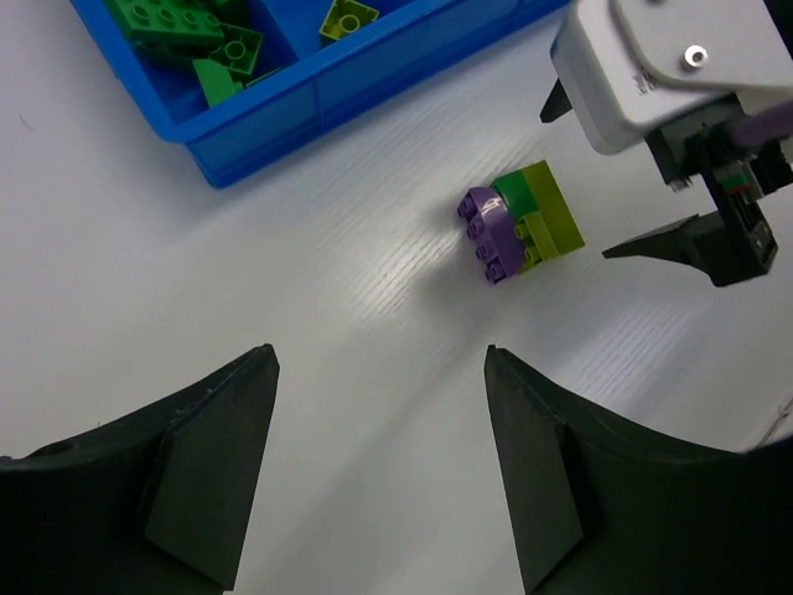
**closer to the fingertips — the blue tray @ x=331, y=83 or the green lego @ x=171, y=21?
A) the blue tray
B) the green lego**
A) the blue tray

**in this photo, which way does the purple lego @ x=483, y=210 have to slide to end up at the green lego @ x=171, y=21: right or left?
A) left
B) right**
A) left

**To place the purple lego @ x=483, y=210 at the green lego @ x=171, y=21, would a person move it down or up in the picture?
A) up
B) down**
A) up

